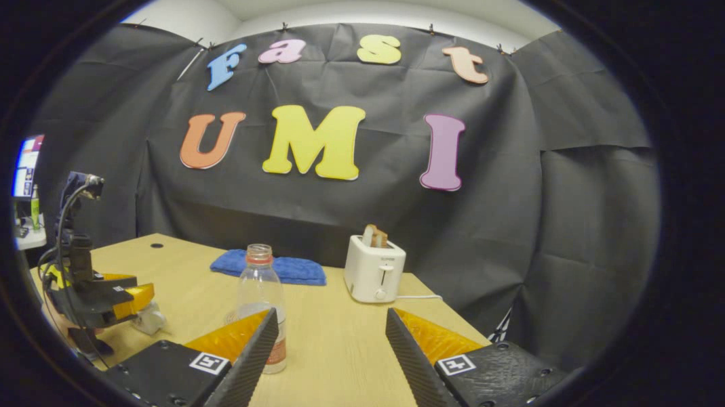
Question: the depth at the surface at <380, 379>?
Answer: The depth is 230 millimetres.

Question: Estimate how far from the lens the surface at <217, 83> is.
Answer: Close to 800 millimetres.

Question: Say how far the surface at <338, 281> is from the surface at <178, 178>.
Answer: Estimated: 909 millimetres.

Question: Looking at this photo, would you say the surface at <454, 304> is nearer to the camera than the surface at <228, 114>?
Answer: Yes

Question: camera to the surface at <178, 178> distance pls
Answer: About 756 millimetres.

